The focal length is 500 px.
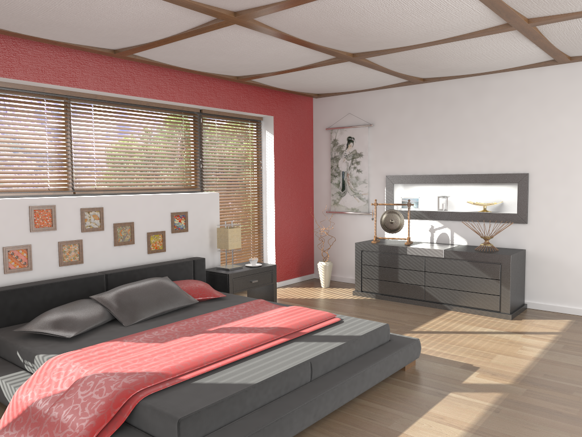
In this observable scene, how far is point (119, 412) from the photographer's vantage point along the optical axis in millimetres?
2302

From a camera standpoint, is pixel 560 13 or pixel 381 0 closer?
pixel 381 0

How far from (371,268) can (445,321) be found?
118 centimetres

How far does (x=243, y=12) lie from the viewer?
3187 millimetres

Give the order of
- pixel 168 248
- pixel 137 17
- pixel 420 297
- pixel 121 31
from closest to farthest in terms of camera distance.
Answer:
pixel 137 17, pixel 121 31, pixel 168 248, pixel 420 297

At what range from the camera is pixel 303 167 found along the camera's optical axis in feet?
21.7

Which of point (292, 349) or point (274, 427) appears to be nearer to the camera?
point (274, 427)

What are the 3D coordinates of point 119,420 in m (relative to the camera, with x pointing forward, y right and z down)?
(2.26, -0.77, 0.90)

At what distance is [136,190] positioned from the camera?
193 inches

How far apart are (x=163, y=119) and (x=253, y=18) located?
2.19 m

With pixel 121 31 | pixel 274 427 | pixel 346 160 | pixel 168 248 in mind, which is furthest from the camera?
pixel 346 160

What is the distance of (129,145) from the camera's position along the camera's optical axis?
192 inches

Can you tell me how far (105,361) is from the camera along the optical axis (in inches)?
109

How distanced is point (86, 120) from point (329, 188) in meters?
3.20

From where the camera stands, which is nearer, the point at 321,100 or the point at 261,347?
the point at 261,347

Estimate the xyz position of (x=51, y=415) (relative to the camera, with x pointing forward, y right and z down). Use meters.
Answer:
(2.41, -1.15, 0.94)

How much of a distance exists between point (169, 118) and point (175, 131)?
17 centimetres

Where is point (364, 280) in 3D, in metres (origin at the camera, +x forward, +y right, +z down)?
(5.71, 0.83, 0.70)

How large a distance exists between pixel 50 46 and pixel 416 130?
382 cm

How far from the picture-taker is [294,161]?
644 cm

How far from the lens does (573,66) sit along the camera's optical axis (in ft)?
15.6

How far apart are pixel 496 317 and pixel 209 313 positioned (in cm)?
278

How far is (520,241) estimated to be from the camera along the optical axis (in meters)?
5.15
